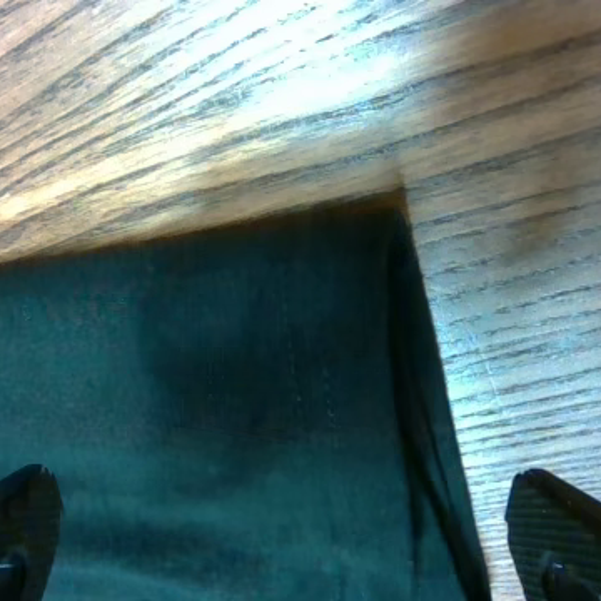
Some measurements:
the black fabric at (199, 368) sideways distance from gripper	left 0.8 inches
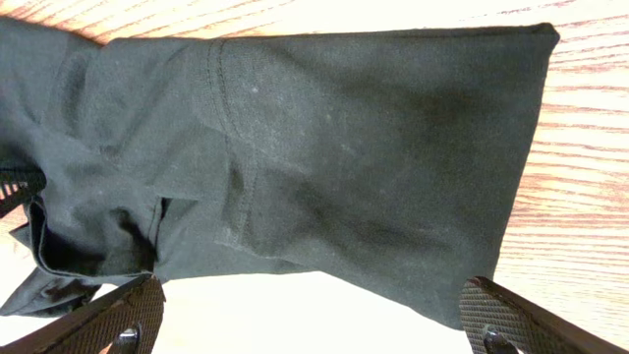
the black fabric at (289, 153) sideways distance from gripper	left 0.5 inches
